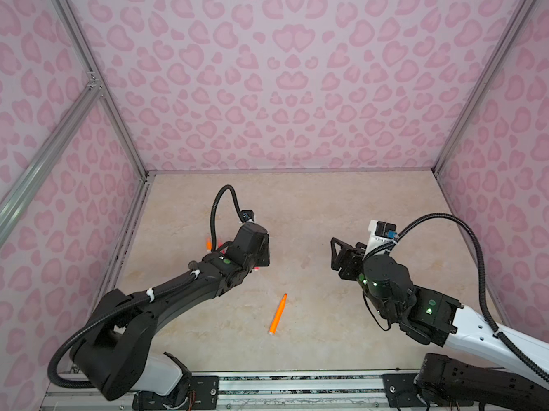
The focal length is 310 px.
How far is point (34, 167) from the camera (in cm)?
69.6
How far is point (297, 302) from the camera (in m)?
0.90
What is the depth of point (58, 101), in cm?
80.7
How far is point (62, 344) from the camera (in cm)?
38.9
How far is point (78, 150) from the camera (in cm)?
89.1
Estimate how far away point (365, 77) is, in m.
0.98
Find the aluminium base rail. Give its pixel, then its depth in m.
(345, 389), 0.761 m
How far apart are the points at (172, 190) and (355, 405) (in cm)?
90.9
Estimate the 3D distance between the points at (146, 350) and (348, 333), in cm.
57.1
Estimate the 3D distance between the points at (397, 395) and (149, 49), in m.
1.13
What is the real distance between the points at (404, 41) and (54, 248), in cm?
111.3
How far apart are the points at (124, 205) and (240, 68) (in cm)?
65.8
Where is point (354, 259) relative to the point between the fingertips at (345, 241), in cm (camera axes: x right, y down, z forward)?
-0.6, 2.0, -10.8
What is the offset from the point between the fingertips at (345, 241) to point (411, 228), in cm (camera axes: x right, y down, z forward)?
9.8, -4.6, -13.6
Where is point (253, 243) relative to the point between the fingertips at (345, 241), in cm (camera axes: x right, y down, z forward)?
-21.5, -0.5, -5.7
